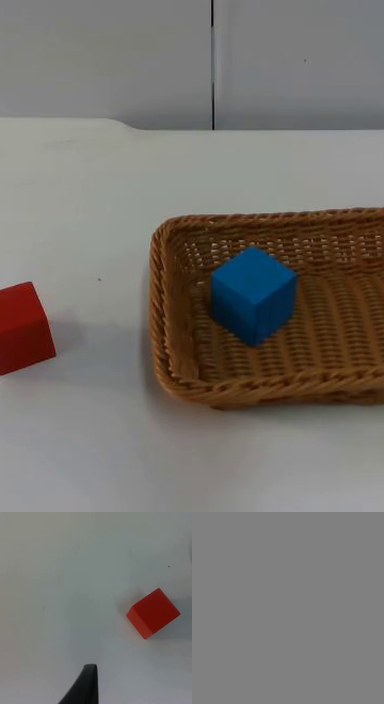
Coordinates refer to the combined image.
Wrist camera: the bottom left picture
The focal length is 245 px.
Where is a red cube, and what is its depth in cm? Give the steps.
Position in the image: (153, 613)
Opposite edges: (134, 626), (169, 600)
Size in pixels = √((169 - 134)² + (626 - 600)²) = 44 px
True size ≈ 6.5 cm
Distance = focal length · true size / size in pixels = 245 · 6.5 / 44 = 36.2 cm
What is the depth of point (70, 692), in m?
0.107
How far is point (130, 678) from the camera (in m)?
0.351
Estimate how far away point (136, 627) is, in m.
0.365
